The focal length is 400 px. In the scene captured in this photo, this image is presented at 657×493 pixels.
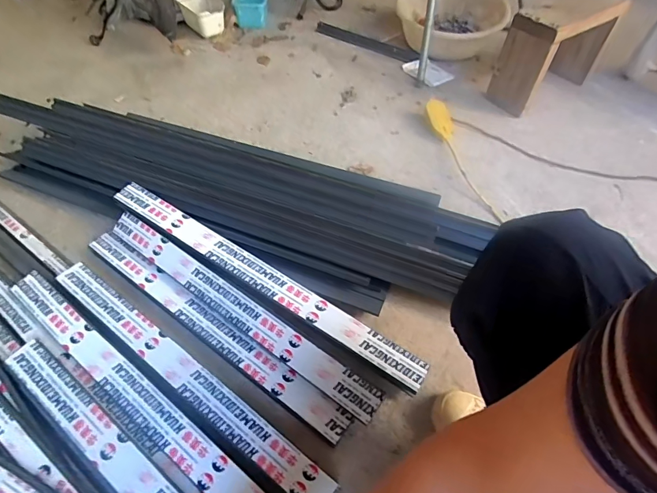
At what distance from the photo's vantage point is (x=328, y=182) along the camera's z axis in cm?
85.1

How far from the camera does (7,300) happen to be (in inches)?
30.40

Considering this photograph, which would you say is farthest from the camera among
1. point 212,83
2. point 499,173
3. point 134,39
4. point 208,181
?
point 134,39

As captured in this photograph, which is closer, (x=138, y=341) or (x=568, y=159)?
(x=138, y=341)

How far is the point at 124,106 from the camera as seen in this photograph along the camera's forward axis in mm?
1202

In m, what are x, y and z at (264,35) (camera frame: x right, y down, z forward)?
(-0.236, -0.782, 1.479)

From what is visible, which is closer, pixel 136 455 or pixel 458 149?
pixel 136 455

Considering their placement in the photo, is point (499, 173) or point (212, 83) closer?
point (499, 173)

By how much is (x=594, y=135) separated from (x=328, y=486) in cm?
115.4

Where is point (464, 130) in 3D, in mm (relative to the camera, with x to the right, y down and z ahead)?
(373, -317, 1095)

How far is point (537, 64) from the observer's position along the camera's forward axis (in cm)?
106.9

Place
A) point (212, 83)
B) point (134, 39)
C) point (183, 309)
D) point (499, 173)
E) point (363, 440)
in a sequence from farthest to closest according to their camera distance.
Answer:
point (134, 39) > point (212, 83) > point (499, 173) > point (183, 309) > point (363, 440)

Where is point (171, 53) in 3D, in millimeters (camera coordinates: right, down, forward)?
(-544, -668, 1380)

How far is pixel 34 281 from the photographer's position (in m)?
0.787

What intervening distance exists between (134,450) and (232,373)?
7.24 inches

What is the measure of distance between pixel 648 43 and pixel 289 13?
1294 mm

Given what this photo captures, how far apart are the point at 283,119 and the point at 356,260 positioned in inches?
23.45

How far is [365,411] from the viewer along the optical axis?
0.632 m

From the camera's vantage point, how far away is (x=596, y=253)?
1.175ft

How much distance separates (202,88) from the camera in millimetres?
1267

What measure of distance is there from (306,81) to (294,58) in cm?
8.3

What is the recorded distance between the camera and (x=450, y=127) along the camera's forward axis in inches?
42.72

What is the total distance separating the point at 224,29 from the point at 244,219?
3.251 ft
